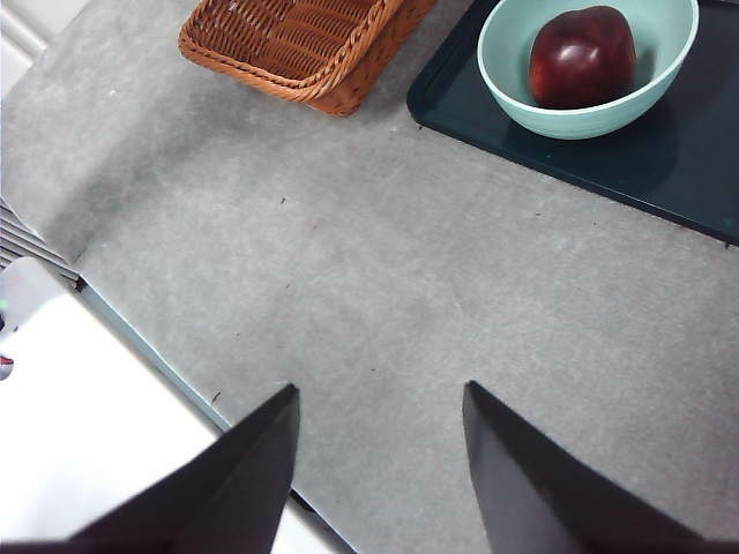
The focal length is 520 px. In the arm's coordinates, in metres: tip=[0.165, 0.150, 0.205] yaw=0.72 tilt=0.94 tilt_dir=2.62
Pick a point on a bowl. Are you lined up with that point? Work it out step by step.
Bowl: pixel (577, 115)
Going straight down, the gripper lands at: (519, 489)
Error right in the image ~ 0.063 m
Error up in the image ~ 0.180 m
Image right, in the arm's axes = (cos(yaw), sin(yaw)) = (cos(0.72), sin(0.72)) = (0.752, 0.659)
Image up, in the arm's axes = (-sin(yaw), cos(yaw)) = (-0.659, 0.752)
Move = error right * image right + error up * image up = 0.063 * (0.752, 0.659) + 0.180 * (-0.659, 0.752) = (-0.071, 0.177) m
New position = tip + move = (0.165, 0.150) + (-0.071, 0.177) = (0.094, 0.327) m
Distance to move = sqrt((-0.071)**2 + 0.177**2) = 0.191 m
Lined up (within 0.02 m)? 0.191 >= 0.02, so no
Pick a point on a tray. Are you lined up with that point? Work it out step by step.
Tray: pixel (647, 162)
Going straight down, the gripper lands at: (519, 489)
Error right in the image ~ 0.098 m
Error up in the image ~ 0.180 m
Image right, in the arm's axes = (cos(yaw), sin(yaw)) = (cos(0.72), sin(0.72)) = (0.752, 0.659)
Image up, in the arm's axes = (-sin(yaw), cos(yaw)) = (-0.659, 0.752)
Move = error right * image right + error up * image up = 0.098 * (0.752, 0.659) + 0.180 * (-0.659, 0.752) = (-0.045, 0.200) m
New position = tip + move = (0.165, 0.150) + (-0.045, 0.200) = (0.120, 0.350) m
Distance to move = sqrt((-0.045)**2 + 0.200**2) = 0.205 m
Lined up (within 0.02 m)? 0.205 >= 0.02, so no
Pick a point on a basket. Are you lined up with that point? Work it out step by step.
Basket: pixel (306, 47)
Going straight down, the gripper lands at: (519, 489)
Error right in the image ~ -0.140 m
Error up in the image ~ 0.370 m
Image right, in the arm's axes = (cos(yaw), sin(yaw)) = (cos(0.72), sin(0.72)) = (0.752, 0.659)
Image up, in the arm's axes = (-sin(yaw), cos(yaw)) = (-0.659, 0.752)
Move = error right * image right + error up * image up = -0.140 * (0.752, 0.659) + 0.370 * (-0.659, 0.752) = (-0.349, 0.186) m
New position = tip + move = (0.165, 0.150) + (-0.349, 0.186) = (-0.184, 0.336) m
Distance to move = sqrt((-0.349)**2 + 0.186**2) = 0.395 m
Lined up (within 0.02 m)? 0.395 >= 0.02, so no
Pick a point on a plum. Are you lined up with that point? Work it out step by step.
Plum: pixel (583, 55)
Going straight down, the gripper lands at: (519, 489)
Error right in the image ~ 0.072 m
Error up in the image ~ 0.217 m
Image right, in the arm's axes = (cos(yaw), sin(yaw)) = (cos(0.72), sin(0.72)) = (0.752, 0.659)
Image up, in the arm's axes = (-sin(yaw), cos(yaw)) = (-0.659, 0.752)
Move = error right * image right + error up * image up = 0.072 * (0.752, 0.659) + 0.217 * (-0.659, 0.752) = (-0.089, 0.211) m
New position = tip + move = (0.165, 0.150) + (-0.089, 0.211) = (0.076, 0.361) m
Distance to move = sqrt((-0.089)**2 + 0.211**2) = 0.229 m
Lined up (within 0.02 m)? 0.229 >= 0.02, so no
